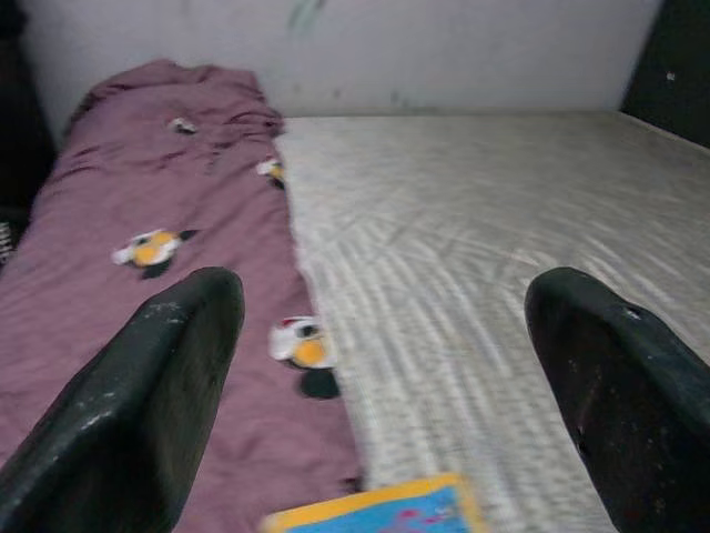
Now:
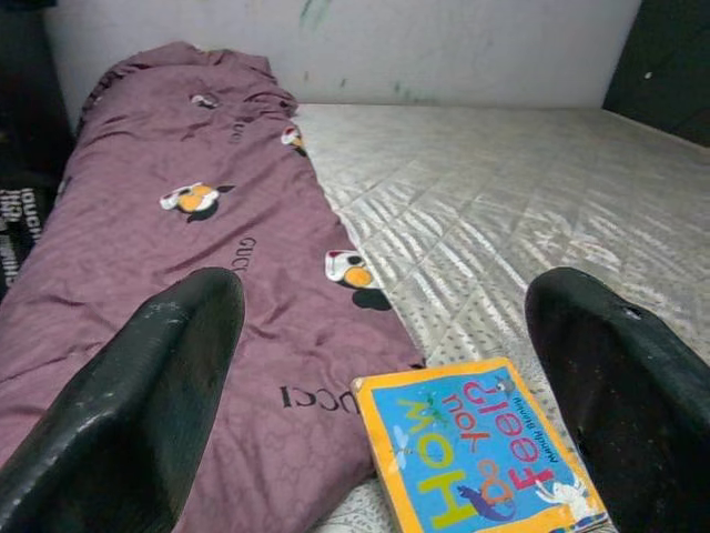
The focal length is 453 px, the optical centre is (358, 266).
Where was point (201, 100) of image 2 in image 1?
[179, 124]
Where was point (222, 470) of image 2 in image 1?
out of view
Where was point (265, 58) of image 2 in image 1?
[251, 72]
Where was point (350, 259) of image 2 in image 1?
[301, 330]
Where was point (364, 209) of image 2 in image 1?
[335, 254]
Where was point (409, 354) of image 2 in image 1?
[346, 463]
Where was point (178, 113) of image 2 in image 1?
[152, 142]
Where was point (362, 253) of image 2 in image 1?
[320, 317]
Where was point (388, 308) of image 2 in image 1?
[335, 394]
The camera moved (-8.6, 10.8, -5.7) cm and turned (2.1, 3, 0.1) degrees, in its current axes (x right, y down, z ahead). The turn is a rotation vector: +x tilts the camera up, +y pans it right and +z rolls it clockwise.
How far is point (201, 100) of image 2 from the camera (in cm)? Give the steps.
Same point in image 1: (179, 124)
Lens distortion: small
Corrected for the turn = (179, 124) rotated by (-2.1, -3, -0.1) degrees = (153, 139)
Disparity in x = 153 - 201 = -48 px
Pixels from centre = 153 - 358 = -205 px
Depth = (focal length × move right - pixels from centre × move ahead) / disparity = (453 × (-8.6) - (-205) × (-5.7)) / (-48) = (-3895.8 - 1168.5) / (-48) = -5064.3 / (-48) = 105.5 cm
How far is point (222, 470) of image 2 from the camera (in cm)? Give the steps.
Same point in image 1: out of view, so can't triangulate
Depth ≈ 29.0 cm
